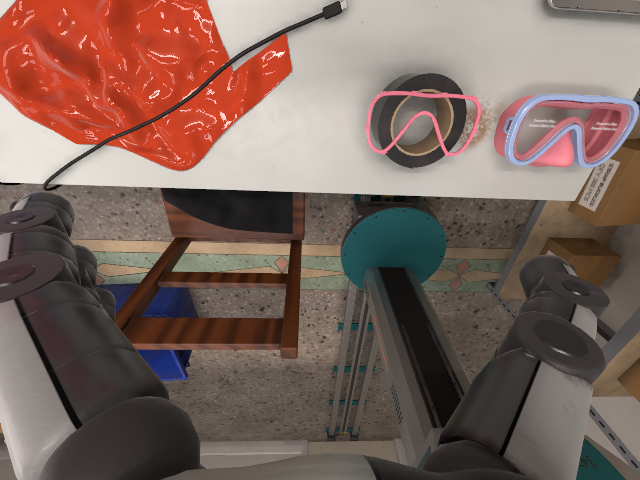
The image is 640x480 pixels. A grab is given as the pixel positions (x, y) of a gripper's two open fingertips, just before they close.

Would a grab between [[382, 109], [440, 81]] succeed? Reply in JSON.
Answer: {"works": false, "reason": "too_narrow"}

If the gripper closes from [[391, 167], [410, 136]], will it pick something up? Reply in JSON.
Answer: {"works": true}

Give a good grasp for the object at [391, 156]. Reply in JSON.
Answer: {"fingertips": [[412, 64], [415, 124]]}

